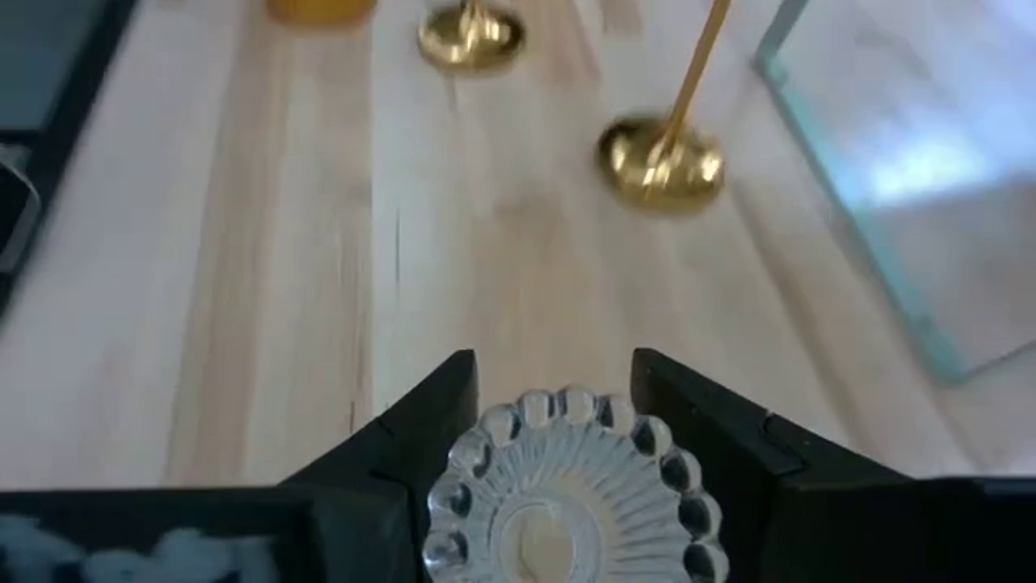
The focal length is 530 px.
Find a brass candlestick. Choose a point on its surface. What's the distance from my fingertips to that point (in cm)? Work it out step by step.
Where the fingertips would meet: at (565, 380), depth ~ 10.9 cm
Brass candlestick: at (473, 33), depth ~ 30.9 cm
Ahead = object depth - fingertip depth = 30.9 - 10.9 = 20.0 cm
Right of the fingertips ~ -3.4 cm
Down from the fingertips ~ -17.1 cm
Total distance = sqrt(ahead**2 + right**2 + down**2) = sqrt(20.0**2 + (-3.4)**2 + (-17.1)**2) = 26.5 cm
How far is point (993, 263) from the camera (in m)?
0.252
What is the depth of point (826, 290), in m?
0.238
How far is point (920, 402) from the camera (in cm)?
21.0
